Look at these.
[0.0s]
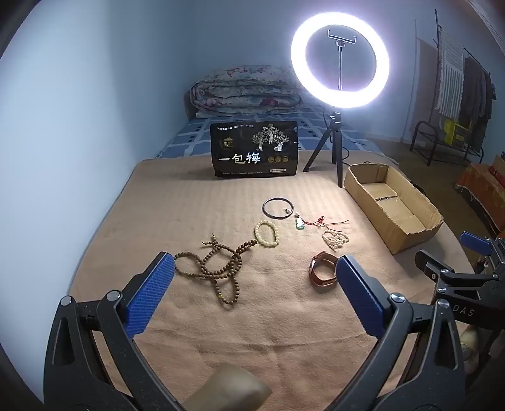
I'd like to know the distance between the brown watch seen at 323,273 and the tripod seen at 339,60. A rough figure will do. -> about 47 cm
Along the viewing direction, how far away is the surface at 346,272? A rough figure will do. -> about 9 cm
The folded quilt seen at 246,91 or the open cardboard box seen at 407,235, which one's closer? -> the open cardboard box
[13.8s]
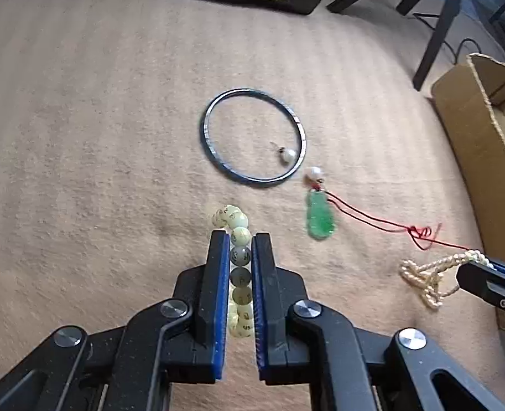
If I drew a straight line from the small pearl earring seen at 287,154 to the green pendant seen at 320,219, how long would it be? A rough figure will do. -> about 5 cm
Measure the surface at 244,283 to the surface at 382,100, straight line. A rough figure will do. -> about 23 cm
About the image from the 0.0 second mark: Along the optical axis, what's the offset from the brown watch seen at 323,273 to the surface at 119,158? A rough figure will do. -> about 20 cm
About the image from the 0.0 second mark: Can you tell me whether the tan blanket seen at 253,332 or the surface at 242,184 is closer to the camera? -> the tan blanket seen at 253,332
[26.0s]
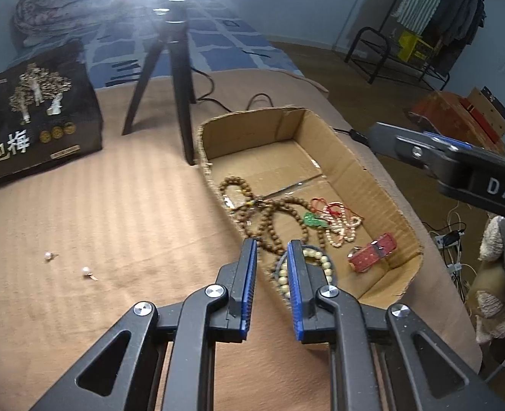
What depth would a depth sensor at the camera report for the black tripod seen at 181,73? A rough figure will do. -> about 22 cm
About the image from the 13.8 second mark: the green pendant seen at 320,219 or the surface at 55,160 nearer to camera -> the surface at 55,160
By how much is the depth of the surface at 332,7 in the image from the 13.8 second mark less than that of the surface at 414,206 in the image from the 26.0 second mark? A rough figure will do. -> 51 cm
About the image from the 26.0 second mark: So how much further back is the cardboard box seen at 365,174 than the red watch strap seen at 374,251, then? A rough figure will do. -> about 6 cm
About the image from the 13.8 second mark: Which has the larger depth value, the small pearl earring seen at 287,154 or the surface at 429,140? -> the surface at 429,140
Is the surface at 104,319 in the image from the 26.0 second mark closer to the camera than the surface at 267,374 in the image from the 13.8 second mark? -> no
